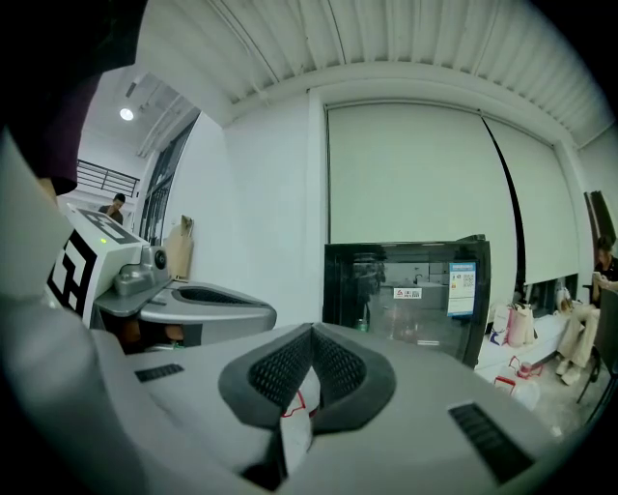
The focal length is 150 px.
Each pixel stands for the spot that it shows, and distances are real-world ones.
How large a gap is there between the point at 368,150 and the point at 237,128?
1.545 m

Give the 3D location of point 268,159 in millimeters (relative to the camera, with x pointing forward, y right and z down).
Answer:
(1157, -384, -798)

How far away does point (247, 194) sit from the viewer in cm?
118.8

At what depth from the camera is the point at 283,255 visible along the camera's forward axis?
102.6 cm

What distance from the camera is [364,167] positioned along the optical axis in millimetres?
1078

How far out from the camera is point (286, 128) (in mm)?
1137

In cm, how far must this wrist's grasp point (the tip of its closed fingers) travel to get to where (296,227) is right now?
93.7

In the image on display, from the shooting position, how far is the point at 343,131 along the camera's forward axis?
1.146 meters

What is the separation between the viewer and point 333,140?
45.81 inches

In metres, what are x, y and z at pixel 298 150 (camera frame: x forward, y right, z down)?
(1.075, -0.109, -0.813)

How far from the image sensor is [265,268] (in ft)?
3.479

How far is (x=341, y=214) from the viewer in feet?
3.590

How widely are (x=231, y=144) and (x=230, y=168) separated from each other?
1.223 ft

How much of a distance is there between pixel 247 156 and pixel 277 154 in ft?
1.185

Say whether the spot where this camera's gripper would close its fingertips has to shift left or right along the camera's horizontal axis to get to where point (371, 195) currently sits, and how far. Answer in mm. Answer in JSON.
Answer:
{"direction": "right", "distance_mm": 468}

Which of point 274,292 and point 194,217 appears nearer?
point 274,292

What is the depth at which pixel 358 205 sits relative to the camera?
1.071 metres

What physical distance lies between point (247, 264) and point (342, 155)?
1222 mm

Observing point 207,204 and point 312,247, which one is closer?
point 312,247

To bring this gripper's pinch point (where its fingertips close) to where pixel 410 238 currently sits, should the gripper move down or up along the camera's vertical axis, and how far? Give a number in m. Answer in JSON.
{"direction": "up", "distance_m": 0.128}

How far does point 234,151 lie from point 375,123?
1.473 metres

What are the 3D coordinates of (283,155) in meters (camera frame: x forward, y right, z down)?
(1.116, -0.245, -0.799)

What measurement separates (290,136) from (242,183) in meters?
0.604

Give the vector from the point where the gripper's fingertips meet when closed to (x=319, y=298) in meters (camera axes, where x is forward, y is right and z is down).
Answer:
(0.813, 0.054, 0.270)
